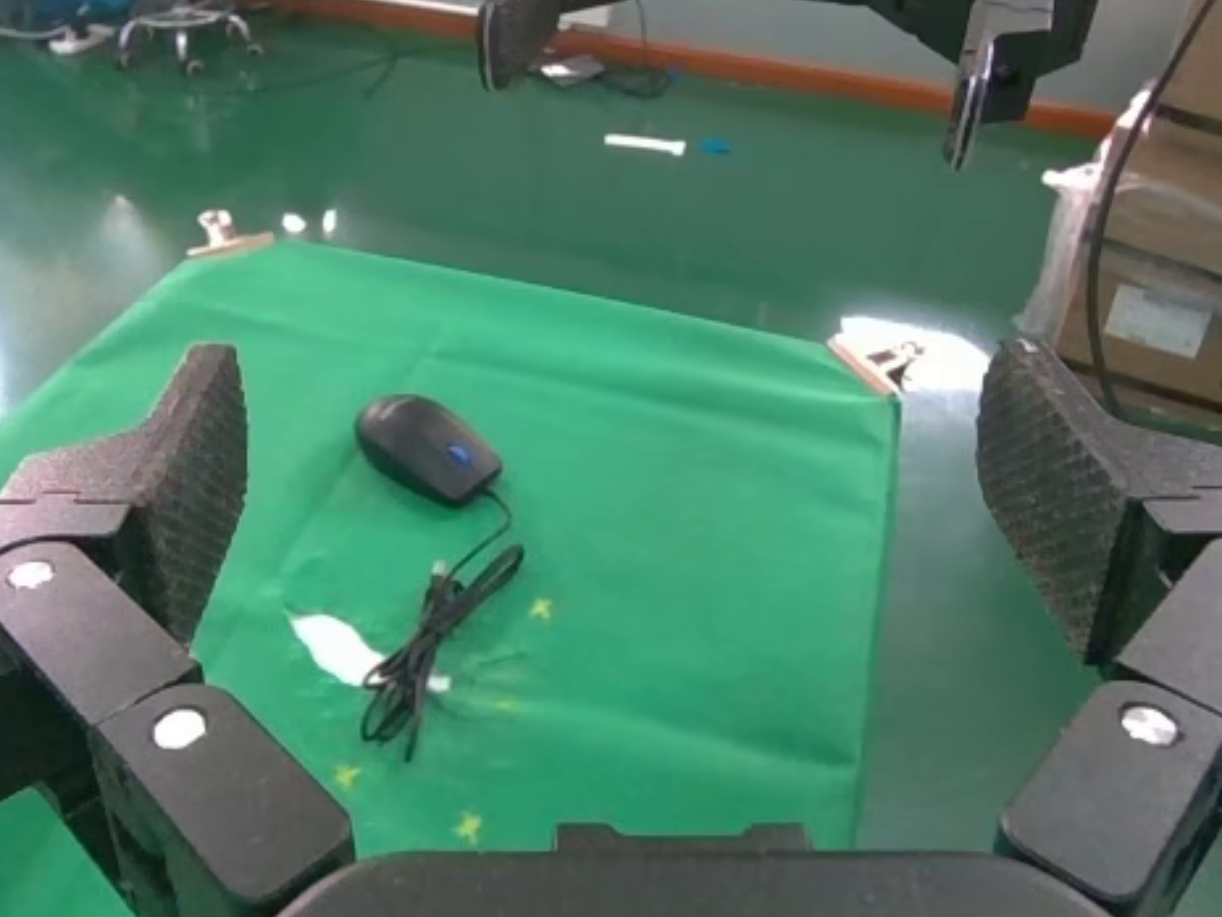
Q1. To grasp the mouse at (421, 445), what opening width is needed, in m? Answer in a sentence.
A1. Width-wise, the mouse at (421, 445) comes in at 0.059m.

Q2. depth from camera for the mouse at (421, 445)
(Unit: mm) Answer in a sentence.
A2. Relative to the camera, the mouse at (421, 445) sits at a depth of 732mm.

